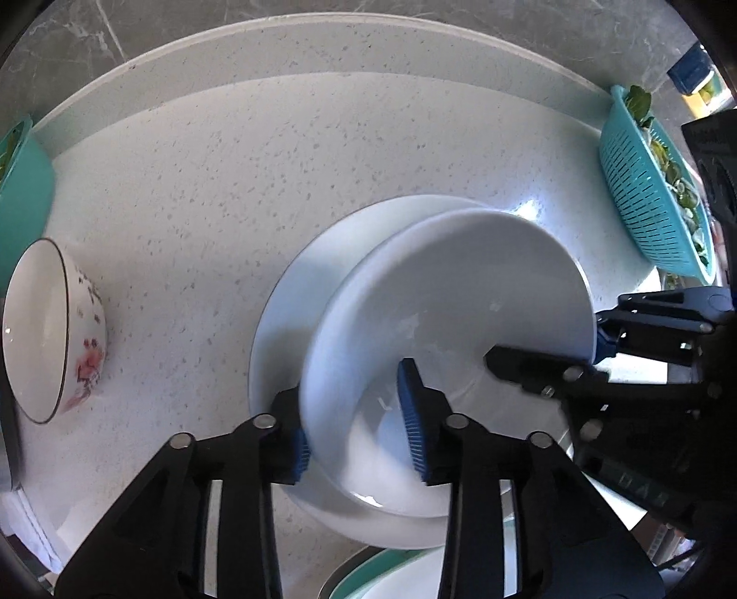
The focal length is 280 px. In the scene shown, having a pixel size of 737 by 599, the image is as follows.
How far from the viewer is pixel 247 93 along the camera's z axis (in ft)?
0.662

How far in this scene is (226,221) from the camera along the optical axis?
0.591ft

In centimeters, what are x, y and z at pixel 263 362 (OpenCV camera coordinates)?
(-4.3, 2.8, 11.7)

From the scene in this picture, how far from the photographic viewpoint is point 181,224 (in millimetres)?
176

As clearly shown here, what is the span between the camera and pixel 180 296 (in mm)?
167

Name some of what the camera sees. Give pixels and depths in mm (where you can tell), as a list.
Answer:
- white plate [452,295]
- speckled white countertop [221,194]: 183 mm

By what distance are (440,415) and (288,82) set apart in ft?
0.940

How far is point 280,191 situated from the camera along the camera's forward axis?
0.188 meters

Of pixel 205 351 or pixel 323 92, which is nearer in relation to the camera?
pixel 205 351

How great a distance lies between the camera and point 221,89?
19.5 centimetres

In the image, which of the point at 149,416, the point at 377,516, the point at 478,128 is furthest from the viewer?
the point at 478,128

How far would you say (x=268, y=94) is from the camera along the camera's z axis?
8.01 inches

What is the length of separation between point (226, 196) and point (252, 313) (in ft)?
0.294

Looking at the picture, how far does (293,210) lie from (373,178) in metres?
0.064

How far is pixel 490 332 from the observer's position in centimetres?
14.1

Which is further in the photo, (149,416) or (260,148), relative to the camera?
(260,148)

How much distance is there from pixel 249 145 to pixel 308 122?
0.052 metres

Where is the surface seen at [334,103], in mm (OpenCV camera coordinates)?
(-24, -171, 209)
